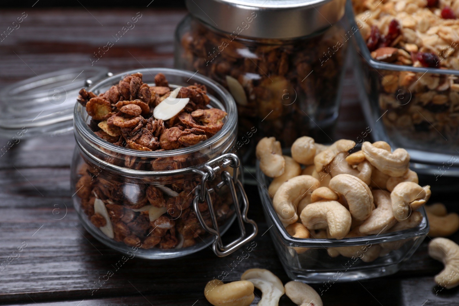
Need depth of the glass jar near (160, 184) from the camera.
341 mm

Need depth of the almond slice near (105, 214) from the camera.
350 mm

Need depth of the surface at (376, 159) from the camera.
349 mm

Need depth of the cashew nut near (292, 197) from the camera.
356 mm

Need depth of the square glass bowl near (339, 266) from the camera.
353 mm

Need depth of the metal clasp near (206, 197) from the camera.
347 mm

